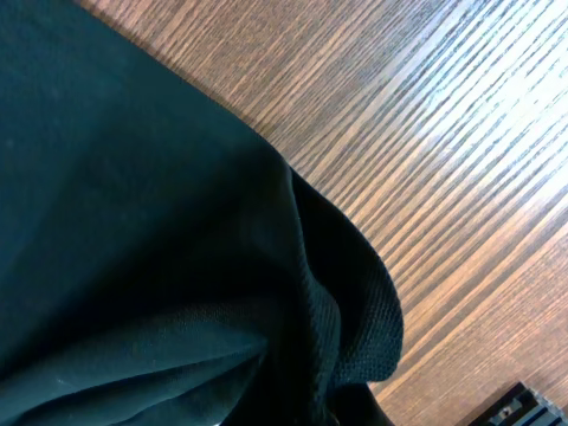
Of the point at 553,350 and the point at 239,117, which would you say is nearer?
the point at 239,117

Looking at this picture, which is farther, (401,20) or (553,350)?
(553,350)

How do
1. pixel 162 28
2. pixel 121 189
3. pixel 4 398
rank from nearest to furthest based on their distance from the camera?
pixel 162 28 → pixel 121 189 → pixel 4 398

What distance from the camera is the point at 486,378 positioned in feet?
0.863

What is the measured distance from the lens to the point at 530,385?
0.272 m

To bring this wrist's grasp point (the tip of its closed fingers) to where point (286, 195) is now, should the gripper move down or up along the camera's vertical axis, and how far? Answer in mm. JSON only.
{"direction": "up", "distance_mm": 42}

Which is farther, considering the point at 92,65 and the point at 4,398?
the point at 4,398

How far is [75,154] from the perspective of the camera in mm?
172

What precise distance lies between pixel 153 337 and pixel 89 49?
0.134 meters

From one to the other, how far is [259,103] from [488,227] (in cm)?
14.4

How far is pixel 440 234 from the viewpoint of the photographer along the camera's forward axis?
20.9 cm

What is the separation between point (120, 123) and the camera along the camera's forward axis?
16.8cm

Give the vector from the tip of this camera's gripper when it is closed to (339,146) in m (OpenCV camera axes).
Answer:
(0.022, -0.066, 0.088)

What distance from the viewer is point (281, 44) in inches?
6.36

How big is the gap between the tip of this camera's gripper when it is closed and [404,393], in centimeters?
20.2

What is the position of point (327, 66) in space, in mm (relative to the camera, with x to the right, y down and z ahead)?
(19, -64, 167)

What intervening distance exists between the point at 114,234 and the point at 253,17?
0.118 meters

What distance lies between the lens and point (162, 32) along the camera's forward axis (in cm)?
15.5

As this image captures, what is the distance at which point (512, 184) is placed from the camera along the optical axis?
0.660 ft

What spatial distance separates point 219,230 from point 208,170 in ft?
0.097

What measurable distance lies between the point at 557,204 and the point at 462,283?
70 mm

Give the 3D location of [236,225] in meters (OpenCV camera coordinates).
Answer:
(-0.023, 0.006, 0.188)

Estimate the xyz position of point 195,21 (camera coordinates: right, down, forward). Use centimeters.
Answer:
(-3.5, -7.7, 15.5)

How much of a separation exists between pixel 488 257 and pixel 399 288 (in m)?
0.056

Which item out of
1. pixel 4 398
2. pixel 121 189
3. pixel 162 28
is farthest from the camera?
pixel 4 398

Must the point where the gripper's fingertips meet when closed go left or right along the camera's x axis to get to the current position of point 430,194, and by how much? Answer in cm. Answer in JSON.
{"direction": "right", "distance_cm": 7.2}

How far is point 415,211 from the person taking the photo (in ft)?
0.661
